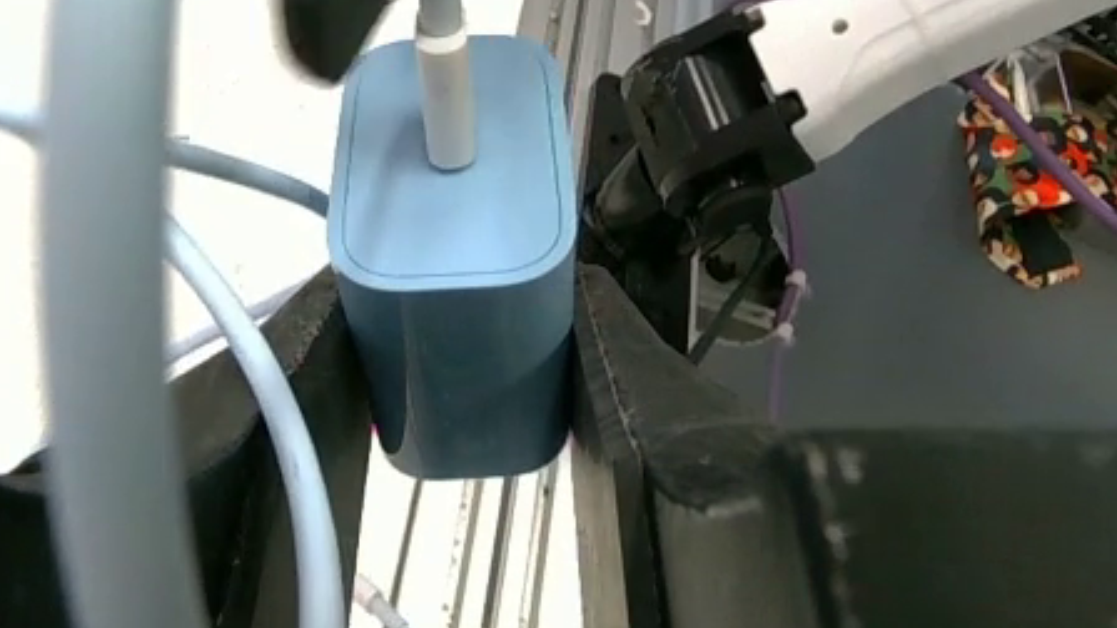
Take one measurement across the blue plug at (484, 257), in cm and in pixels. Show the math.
True span ≈ 2.6 cm
Opposite edges: (330, 257), (574, 257)
Apparent span = 574 − 330 = 244 px
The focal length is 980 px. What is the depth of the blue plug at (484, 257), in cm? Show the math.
Distance from the camera = focal length × true span / apparent span = 980 × 2.6 / 244 = 10.4 cm
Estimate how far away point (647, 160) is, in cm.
45.9
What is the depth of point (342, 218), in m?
0.108
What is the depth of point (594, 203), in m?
0.529
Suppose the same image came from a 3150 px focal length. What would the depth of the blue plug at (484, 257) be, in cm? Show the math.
Distance from the camera = focal length × true span / apparent span = 3150 × 2.6 / 244 = 33.6 cm
